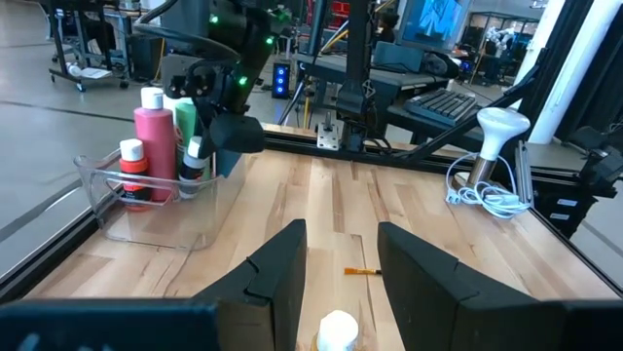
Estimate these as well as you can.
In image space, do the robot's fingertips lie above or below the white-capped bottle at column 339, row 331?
The robot's fingertips appear above the white-capped bottle at column 339, row 331 in the photo.
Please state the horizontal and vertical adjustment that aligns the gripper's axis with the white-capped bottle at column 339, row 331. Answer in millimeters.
Move the gripper 7 mm right and 116 mm down.
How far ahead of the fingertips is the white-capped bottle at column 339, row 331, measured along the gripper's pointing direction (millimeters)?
71 mm from the fingertips.
